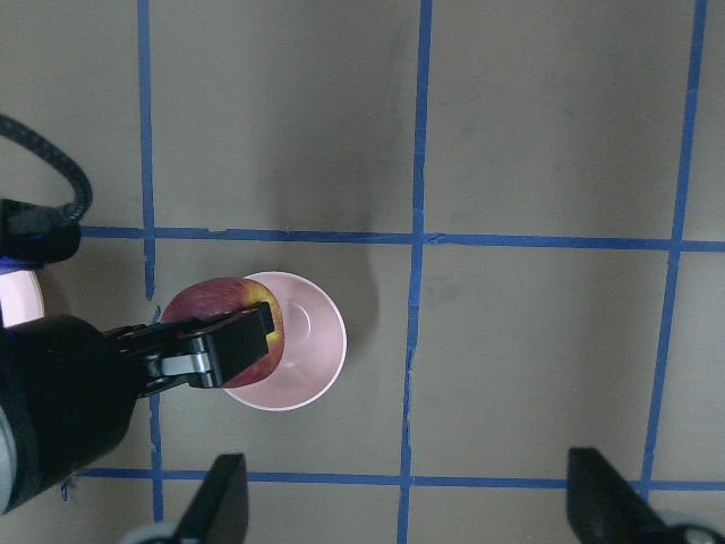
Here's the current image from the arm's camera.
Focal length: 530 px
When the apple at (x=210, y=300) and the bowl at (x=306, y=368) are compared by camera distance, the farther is the bowl.
